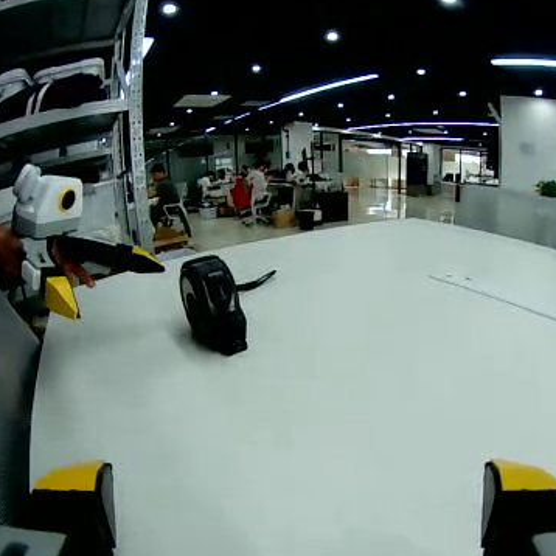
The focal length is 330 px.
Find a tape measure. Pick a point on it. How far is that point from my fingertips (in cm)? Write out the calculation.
Where the fingertips would meet: pixel (310, 462), depth ~ 12.5 cm
Tape measure: pixel (213, 303), depth ~ 32.0 cm
Forward = object depth - fingertip depth = 32.0 - 12.5 = 19.5 cm
Right of the fingertips ~ -9.1 cm
Down from the fingertips ~ -7.0 cm
Straight-line distance = sqrt(forward**2 + right**2 + down**2) = sqrt(19.5**2 + (-9.1)**2 + (-7.0)**2) = 22.6 cm
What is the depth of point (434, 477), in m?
0.180
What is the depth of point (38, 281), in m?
0.224
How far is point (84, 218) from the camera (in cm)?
103.2
